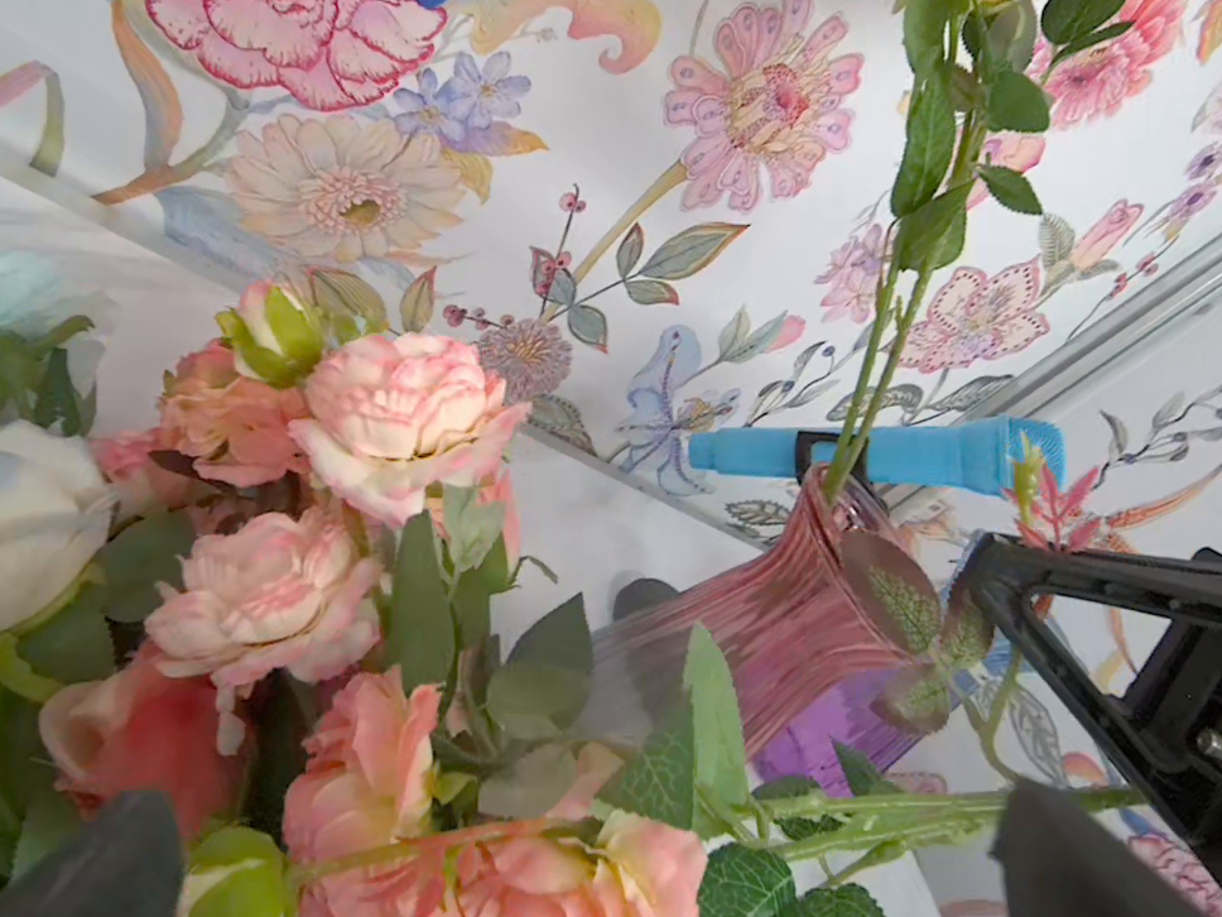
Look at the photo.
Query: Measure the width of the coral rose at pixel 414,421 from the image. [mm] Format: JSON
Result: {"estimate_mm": 64}
